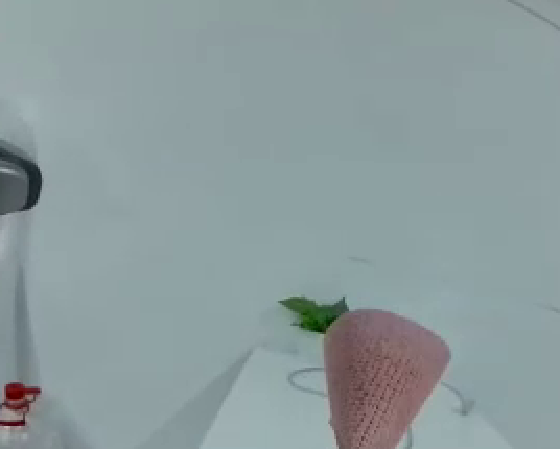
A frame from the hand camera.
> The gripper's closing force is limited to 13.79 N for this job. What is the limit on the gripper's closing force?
13.79 N
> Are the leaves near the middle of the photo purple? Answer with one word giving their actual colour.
Green
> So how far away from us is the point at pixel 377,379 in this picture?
10.4 centimetres
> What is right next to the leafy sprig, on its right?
a textured cone-shaped object
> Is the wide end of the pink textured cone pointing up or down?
up
